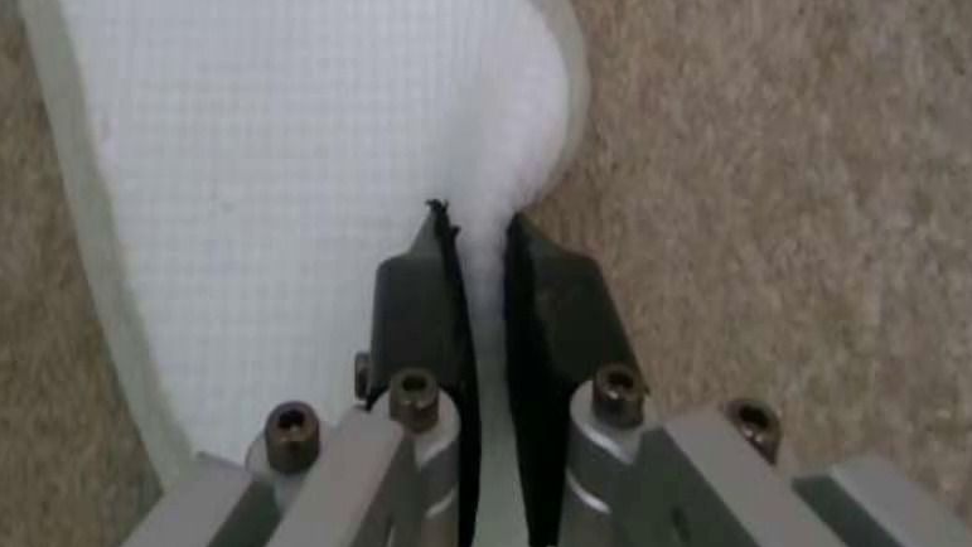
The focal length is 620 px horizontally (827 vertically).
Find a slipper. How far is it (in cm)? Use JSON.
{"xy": [296, 110], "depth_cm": 15.4}
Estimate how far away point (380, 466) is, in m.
0.07
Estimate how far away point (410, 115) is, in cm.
15.0
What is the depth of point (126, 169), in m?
0.15
